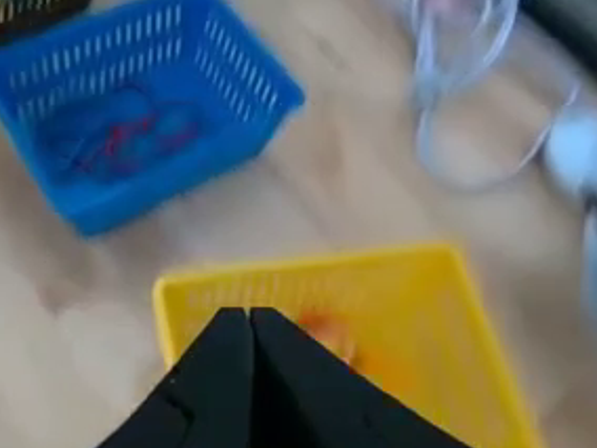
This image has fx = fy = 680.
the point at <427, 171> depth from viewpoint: 0.448 meters.
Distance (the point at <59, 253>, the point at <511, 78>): 0.332 meters.
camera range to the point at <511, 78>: 0.503 meters.
